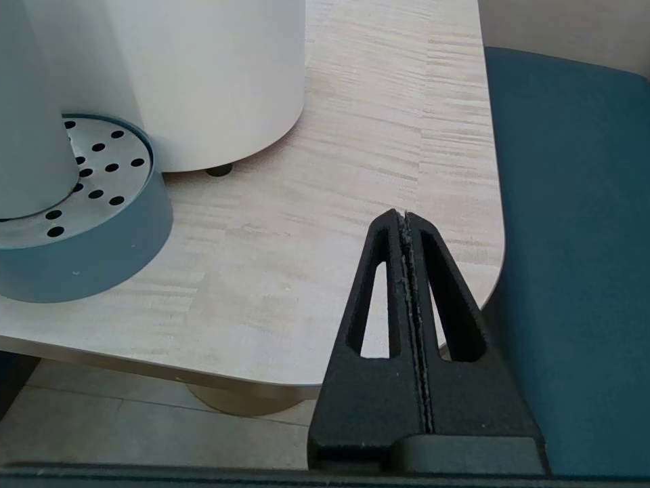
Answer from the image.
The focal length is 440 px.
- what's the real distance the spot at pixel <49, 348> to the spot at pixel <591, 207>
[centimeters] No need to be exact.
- 78 centimetres
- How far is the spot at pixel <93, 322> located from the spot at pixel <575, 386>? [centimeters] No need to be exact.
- 52 centimetres
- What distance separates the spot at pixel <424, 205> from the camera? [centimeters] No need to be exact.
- 33 centimetres
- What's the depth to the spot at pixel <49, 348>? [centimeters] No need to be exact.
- 25 centimetres
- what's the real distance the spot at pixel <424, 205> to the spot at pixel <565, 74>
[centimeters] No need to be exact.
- 92 centimetres
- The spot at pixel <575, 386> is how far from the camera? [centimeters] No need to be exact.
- 51 centimetres
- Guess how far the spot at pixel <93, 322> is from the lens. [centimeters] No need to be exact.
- 26 centimetres
